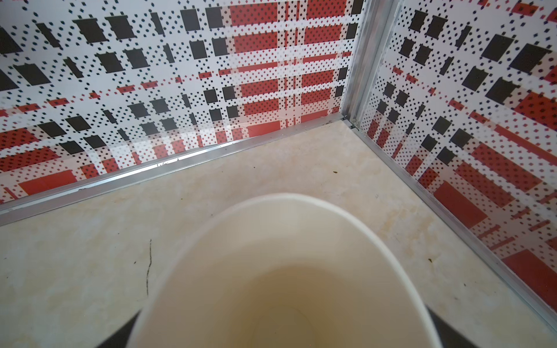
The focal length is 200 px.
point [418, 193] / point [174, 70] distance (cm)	41.1
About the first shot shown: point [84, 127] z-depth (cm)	29.3
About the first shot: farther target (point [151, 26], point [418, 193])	point [418, 193]
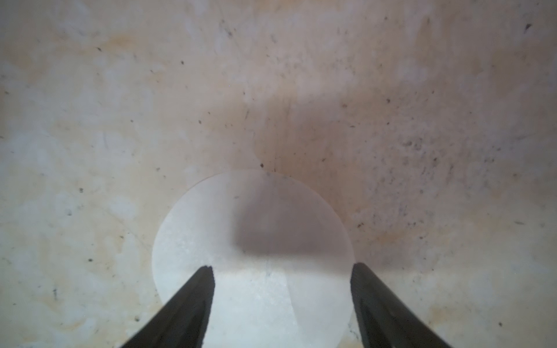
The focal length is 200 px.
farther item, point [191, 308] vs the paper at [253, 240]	paper at [253, 240]
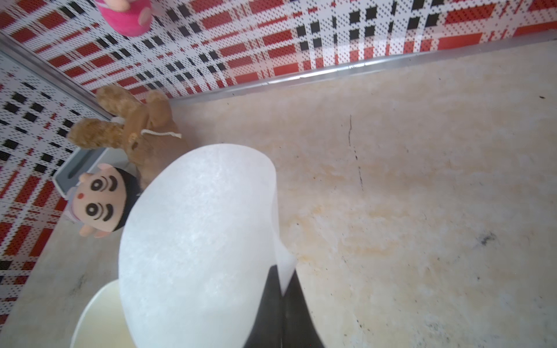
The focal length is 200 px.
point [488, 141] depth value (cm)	29.6
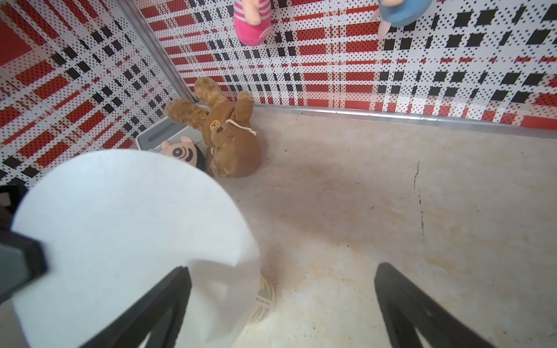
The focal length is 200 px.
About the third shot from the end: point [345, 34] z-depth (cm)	10.5
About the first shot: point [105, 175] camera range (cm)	33.7
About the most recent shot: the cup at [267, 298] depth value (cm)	26.8
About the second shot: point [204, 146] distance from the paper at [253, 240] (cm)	6.0
